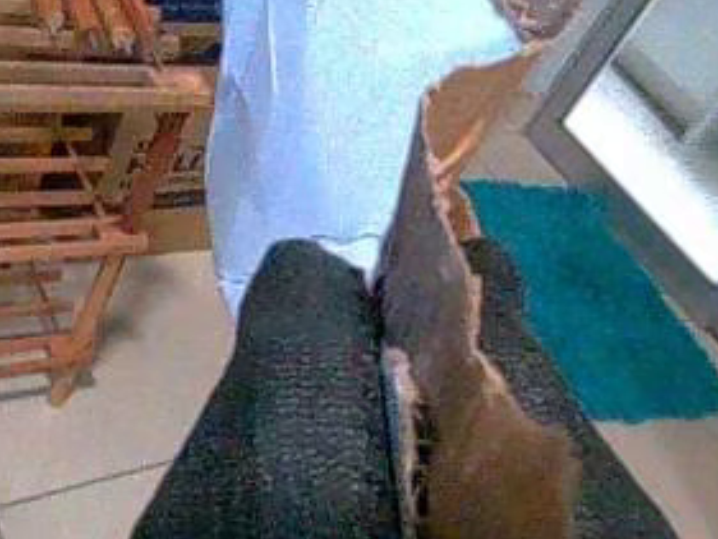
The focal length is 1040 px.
> Can you tell how far the spot at (x=427, y=169) is from the camera?
85 millimeters.
> Pick the farther one: the spot at (x=333, y=402) or the spot at (x=85, y=65).
The spot at (x=85, y=65).
> How long would a straight line from the spot at (x=223, y=249) to the spot at (x=85, y=330) be?
900 millimeters.
> What's the camera's distance to the spot at (x=60, y=397)?
1082 millimeters.
> Is the spot at (x=223, y=249) more than 76 millimeters from where the picture was taken? Return a boolean.
True
> depth from camera for the spot at (x=85, y=330)
1017 millimeters.
